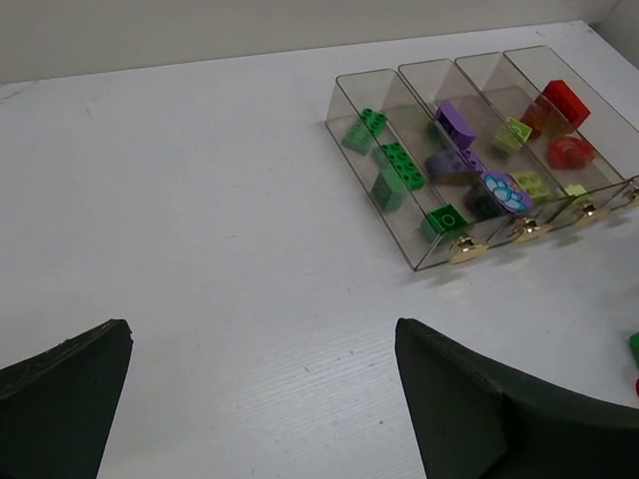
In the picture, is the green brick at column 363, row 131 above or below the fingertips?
above
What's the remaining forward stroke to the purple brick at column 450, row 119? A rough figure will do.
37 centimetres
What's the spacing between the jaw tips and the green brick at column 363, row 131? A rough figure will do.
35 centimetres
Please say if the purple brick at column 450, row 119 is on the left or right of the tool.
right
